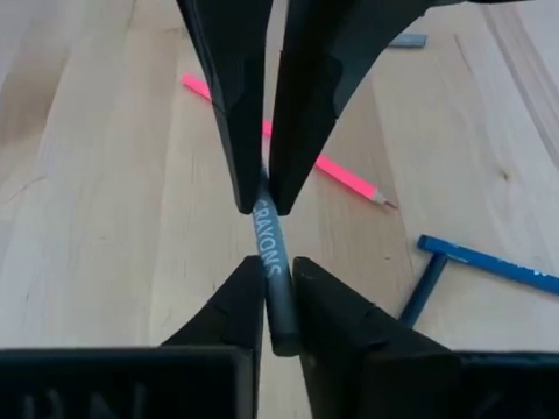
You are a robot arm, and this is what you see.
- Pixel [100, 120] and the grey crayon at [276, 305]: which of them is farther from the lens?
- Pixel [100, 120]
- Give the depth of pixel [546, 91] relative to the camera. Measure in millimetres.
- 266 millimetres
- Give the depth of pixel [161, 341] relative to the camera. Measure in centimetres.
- 18.8 centimetres
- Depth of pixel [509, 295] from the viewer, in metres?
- 0.200 metres
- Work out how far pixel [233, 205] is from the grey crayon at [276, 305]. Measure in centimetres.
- 13.8 centimetres
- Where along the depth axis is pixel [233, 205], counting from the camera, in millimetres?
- 226 millimetres
